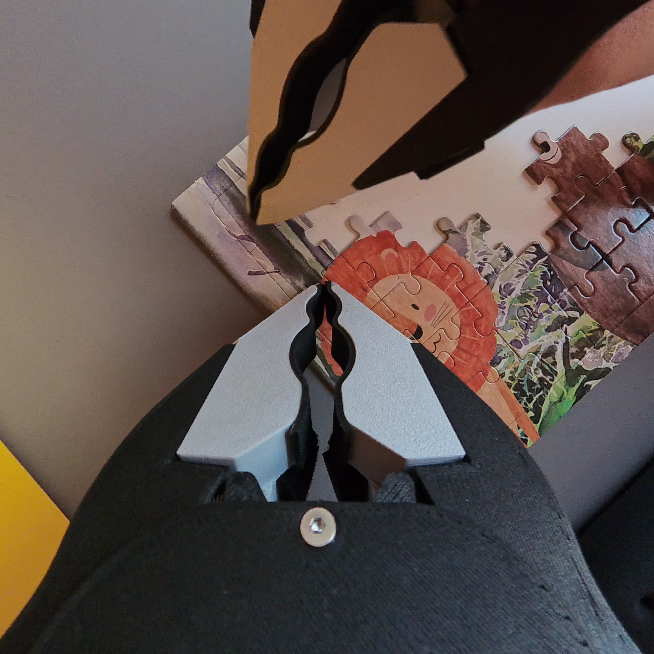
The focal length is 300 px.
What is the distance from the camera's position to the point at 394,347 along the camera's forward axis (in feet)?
0.312

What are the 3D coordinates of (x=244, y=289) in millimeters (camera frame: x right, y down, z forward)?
(-42, -20, 154)

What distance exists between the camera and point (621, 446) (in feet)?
0.541

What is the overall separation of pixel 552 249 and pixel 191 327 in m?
0.192

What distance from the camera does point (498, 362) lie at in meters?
0.161

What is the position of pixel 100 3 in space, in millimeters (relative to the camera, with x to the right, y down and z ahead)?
(-113, -161, 144)

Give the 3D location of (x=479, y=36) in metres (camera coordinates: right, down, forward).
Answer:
(0.033, -0.063, 0.064)

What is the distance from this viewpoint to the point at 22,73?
14.5 centimetres

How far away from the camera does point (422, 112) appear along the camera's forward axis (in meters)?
0.076

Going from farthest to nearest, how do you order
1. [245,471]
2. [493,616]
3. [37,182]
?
[37,182], [245,471], [493,616]

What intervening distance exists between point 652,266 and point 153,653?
0.788 ft

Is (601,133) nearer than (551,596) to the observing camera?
No

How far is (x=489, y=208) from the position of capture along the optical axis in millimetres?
157

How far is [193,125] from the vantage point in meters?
0.149

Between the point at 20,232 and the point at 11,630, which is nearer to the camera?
the point at 11,630

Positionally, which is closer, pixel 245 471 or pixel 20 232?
pixel 245 471

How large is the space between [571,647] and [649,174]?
219 mm

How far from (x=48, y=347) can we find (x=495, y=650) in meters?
0.198

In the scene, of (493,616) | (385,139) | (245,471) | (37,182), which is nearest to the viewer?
(493,616)

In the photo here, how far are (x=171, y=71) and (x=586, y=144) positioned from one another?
217 mm

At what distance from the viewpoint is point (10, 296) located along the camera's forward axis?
150 millimetres

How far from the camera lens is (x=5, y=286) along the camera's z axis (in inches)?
5.90

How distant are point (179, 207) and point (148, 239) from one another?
0.074 ft
